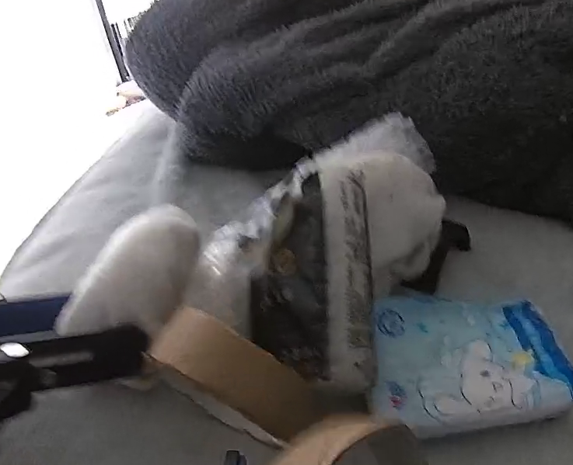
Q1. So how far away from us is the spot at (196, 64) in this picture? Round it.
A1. 0.33 meters.

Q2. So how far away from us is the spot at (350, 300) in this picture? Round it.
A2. 0.14 meters.

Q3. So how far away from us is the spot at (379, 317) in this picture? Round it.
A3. 0.17 meters.

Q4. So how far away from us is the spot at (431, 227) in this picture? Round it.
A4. 0.19 meters.

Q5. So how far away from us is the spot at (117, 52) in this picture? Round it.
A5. 2.25 meters.

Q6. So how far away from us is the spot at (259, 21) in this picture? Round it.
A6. 0.30 meters.

